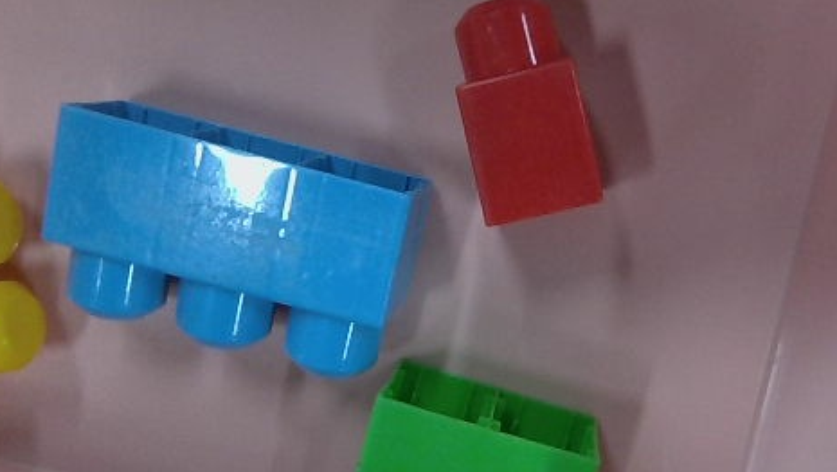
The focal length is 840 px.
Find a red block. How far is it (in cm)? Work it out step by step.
Location: (519, 98)
Endpoints: (463, 119), (577, 93)
Size in the image = sqrt((577 - 463)^2 + (119 - 93)^2) = 117 px
True size ≈ 2.9 cm
Distance = focal length * true size / size in the image = 840 * 2.9 / 117 = 20.8 cm
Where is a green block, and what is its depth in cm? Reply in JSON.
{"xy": [476, 471], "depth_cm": 22.8}
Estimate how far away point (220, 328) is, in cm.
22.8
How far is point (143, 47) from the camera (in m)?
0.248
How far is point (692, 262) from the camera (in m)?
0.250
